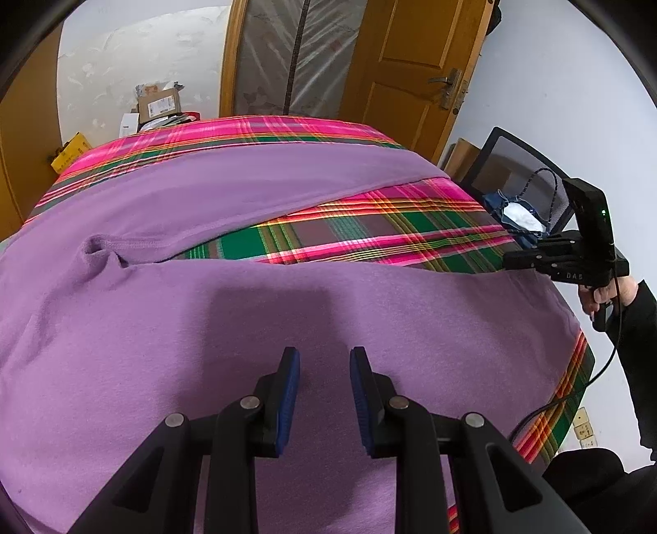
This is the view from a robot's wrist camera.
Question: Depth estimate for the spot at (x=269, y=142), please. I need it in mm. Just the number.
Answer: 369

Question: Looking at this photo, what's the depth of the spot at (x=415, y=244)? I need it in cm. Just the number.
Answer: 24.5

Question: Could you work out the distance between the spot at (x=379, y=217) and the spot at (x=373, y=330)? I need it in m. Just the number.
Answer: 0.149

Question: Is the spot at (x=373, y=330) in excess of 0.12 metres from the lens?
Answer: Yes

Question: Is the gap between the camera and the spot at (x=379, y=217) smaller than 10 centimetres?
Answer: No

